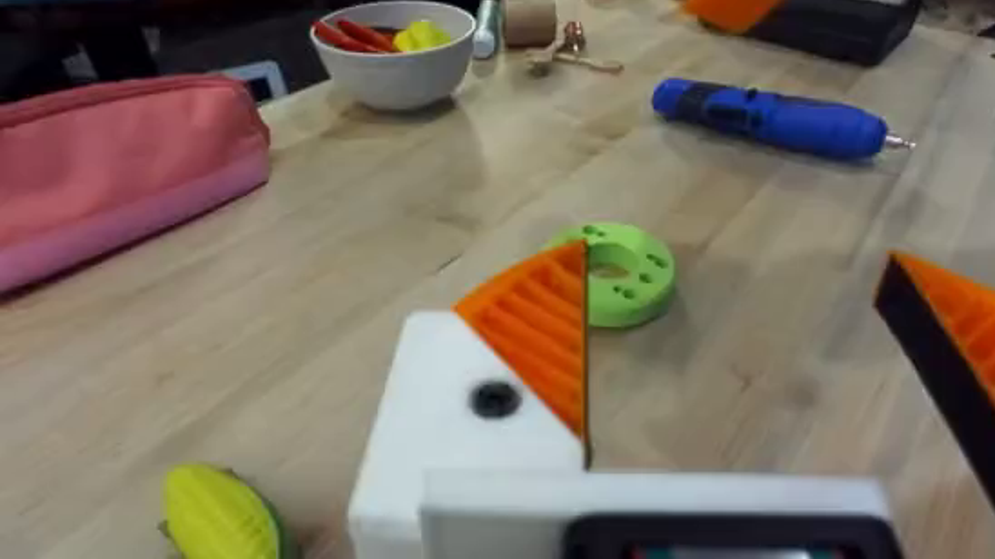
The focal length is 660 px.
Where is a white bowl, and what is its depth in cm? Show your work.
Position in the image: (396, 80)
Opposite edges: (320, 55), (469, 55)
Apparent span = 469 - 320 = 149 px
True span ≈ 13.3 cm
Distance from the camera = focal length × true span / apparent span = 660 × 13.3 / 149 = 58.9 cm
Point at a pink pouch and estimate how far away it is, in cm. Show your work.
Position in the image: (131, 153)
Opposite edges: (105, 84), (140, 236)
Apparent span = √((140 - 105)² + (236 - 84)²) = 156 px
True span ≈ 11.1 cm
Distance from the camera = focal length × true span / apparent span = 660 × 11.1 / 156 = 47.0 cm
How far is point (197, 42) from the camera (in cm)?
308.7
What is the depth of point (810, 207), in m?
0.517
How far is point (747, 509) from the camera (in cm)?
11.2
